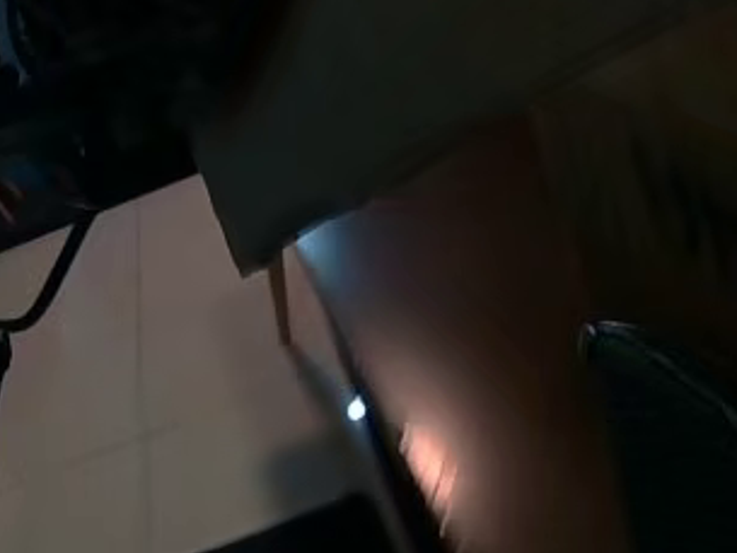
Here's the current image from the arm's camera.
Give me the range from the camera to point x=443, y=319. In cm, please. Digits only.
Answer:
45.3
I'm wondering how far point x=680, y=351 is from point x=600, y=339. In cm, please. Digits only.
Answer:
0.8
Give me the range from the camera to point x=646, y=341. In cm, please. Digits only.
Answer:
10.9
